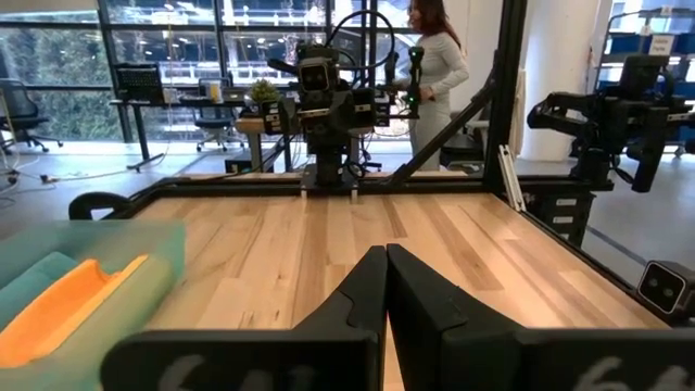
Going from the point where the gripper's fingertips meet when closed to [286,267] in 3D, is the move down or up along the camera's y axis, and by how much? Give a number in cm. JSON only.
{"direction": "down", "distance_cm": 7.2}

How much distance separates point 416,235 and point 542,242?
193 mm

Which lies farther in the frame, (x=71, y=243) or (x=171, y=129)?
(x=171, y=129)

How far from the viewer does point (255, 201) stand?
28.30 inches

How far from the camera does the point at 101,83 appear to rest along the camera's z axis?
3.650 metres

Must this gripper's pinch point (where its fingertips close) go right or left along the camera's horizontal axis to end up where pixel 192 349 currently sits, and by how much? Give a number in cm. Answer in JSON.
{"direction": "left", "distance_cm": 2.6}

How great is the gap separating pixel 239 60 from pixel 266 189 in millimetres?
3229

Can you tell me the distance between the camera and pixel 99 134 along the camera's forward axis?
382.3cm

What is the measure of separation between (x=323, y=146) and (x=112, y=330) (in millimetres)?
500

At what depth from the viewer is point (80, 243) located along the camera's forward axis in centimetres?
43.7

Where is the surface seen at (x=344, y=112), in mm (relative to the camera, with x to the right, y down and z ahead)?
(-9, -136, 554)

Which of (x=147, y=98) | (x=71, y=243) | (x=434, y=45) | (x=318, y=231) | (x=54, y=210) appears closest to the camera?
(x=71, y=243)

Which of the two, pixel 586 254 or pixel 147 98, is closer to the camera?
pixel 586 254

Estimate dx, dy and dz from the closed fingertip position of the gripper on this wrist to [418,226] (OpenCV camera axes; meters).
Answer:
(0.106, 0.028, 0.489)

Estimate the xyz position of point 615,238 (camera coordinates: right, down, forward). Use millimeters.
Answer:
(1797, 267, 2361)

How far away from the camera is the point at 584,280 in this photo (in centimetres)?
43.7

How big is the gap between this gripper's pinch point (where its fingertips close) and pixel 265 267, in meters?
0.383

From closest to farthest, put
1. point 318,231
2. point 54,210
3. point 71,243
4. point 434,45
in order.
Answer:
point 71,243, point 318,231, point 434,45, point 54,210

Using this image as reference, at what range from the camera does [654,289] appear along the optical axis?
38.3 cm

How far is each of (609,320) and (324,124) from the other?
0.460 meters

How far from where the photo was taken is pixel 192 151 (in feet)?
12.578

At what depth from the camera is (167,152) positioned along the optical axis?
3.777 metres

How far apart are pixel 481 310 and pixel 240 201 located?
2.298 feet

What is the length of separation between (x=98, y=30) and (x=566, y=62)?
4655mm

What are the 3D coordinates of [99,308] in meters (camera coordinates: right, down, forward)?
(-0.213, 0.093, 0.295)

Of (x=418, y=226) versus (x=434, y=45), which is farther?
(x=434, y=45)

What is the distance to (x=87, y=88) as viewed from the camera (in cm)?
366.8
